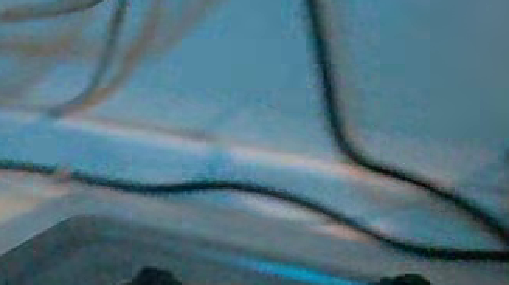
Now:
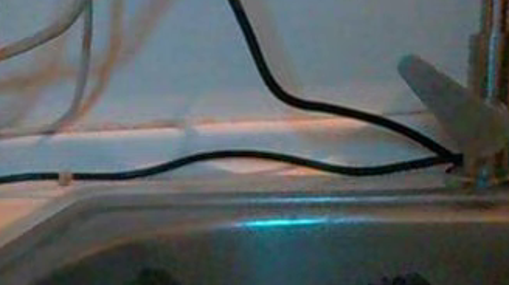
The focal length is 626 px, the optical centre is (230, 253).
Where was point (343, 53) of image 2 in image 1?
[427, 101]
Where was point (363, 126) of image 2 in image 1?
[433, 198]
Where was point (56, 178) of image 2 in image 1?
[51, 174]
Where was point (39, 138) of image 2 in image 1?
[41, 118]
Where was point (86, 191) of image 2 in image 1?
[82, 200]
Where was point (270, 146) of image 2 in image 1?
[313, 192]
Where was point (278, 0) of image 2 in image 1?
[362, 20]
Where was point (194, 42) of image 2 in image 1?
[248, 48]
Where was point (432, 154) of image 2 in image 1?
out of view
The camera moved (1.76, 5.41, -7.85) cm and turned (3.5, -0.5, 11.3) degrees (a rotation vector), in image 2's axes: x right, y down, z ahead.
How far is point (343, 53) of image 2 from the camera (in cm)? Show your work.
Same point in image 1: (427, 101)
Lens distortion: small
Corrected for the turn = (427, 101) rotated by (-3.5, 0.5, -11.3) degrees = (401, 105)
Disparity in x = 401 − 343 = 58 px
Pixels from centre = 401 − 230 = 171 px
Depth = (focal length × move right − pixels from centre × move ahead) ÷ disparity = (626 × 1.76 − 171 × (-7.85)) ÷ 58 = (1101.76 − (-1342.35)) ÷ 58 = 2444.11 ÷ 58 = 42.1 cm
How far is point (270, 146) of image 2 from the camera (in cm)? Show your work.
Same point in image 1: (313, 192)
Lens distortion: small
Corrected for the turn = (313, 192) rotated by (-3.5, 0.5, -11.3) degrees = (308, 215)
Disparity in y = 215 − 146 = 69 px
Pixels from centre = 215 − 253 = -38 px
Depth = (focal length × move down − pixels from centre × move ahead) ÷ disparity = (626 × 5.41 − (-38) × (-7.85)) ÷ 69 = (3386.66 − 298.3) ÷ 69 = 3088.36 ÷ 69 = 44.8 cm
